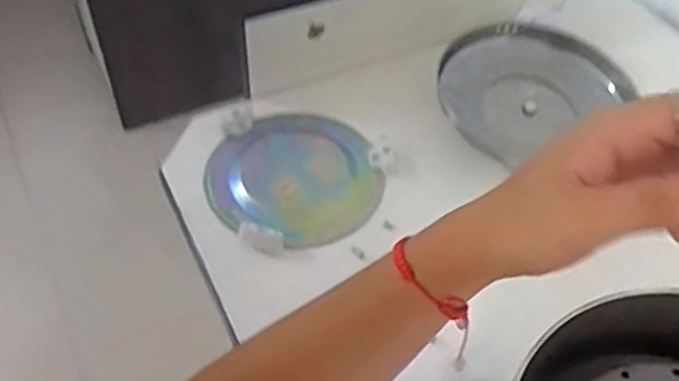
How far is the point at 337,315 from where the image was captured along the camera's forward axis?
374 mm

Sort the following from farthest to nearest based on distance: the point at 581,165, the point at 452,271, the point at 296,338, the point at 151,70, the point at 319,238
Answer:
the point at 151,70, the point at 319,238, the point at 296,338, the point at 452,271, the point at 581,165

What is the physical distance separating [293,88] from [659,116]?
0.432m

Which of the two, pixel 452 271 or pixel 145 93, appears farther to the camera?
pixel 145 93

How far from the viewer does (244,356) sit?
0.399 metres

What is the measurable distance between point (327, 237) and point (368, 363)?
0.631ft

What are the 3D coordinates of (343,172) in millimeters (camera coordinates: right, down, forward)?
(4, -16, 589)

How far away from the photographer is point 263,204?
0.572 metres

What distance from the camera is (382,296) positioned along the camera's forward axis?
1.168 feet

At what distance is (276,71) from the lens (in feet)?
2.108

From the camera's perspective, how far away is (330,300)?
38.4 cm

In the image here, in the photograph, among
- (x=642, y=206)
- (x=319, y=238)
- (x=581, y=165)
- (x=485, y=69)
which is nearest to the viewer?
(x=642, y=206)

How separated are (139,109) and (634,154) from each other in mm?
1694

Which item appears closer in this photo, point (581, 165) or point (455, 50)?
point (581, 165)

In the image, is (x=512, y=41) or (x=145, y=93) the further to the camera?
(x=145, y=93)

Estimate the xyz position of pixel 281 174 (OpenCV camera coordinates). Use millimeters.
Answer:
(-52, -15, 589)

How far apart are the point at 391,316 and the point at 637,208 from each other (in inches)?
5.45

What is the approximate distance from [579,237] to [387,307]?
0.111 m

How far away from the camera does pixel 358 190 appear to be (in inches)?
22.48

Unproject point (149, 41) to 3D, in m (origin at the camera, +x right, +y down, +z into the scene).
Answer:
(-0.514, -0.403, 1.792)

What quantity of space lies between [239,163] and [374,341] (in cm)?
28.9

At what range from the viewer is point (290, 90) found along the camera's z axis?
667 mm

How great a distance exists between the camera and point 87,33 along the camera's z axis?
68.18 inches
